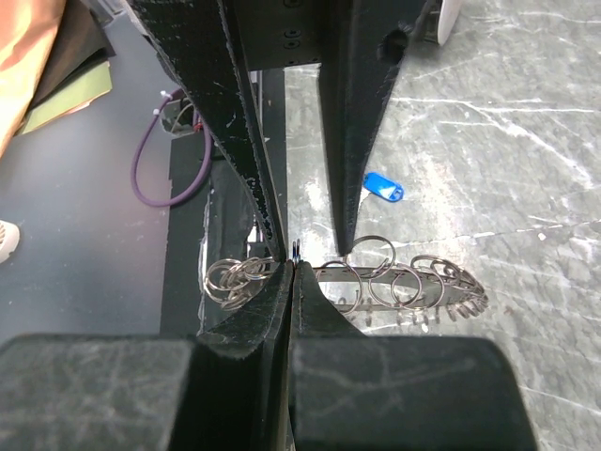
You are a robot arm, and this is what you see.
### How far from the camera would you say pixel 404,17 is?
0.089 meters

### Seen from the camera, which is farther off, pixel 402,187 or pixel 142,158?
Pixel 142,158

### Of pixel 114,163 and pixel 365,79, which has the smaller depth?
Pixel 365,79

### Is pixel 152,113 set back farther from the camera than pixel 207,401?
Yes

